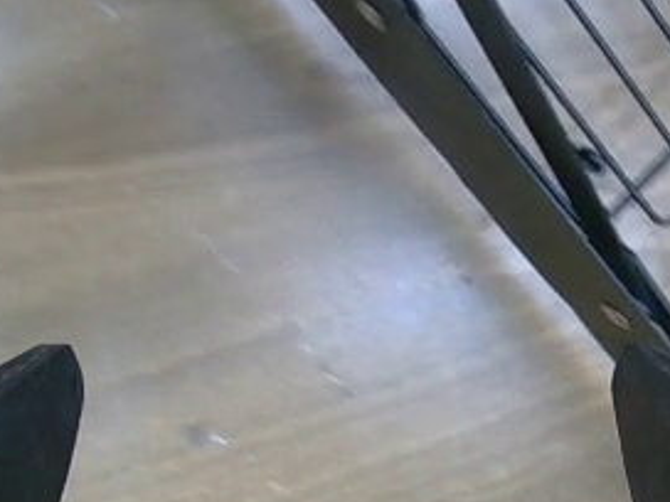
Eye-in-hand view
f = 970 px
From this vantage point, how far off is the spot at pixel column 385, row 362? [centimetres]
The depth is 28.2 centimetres.

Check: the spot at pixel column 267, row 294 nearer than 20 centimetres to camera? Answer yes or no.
no

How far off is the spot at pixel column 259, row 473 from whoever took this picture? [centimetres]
Depth: 27.7 centimetres.

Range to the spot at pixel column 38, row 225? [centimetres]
Depth: 24.4 centimetres.

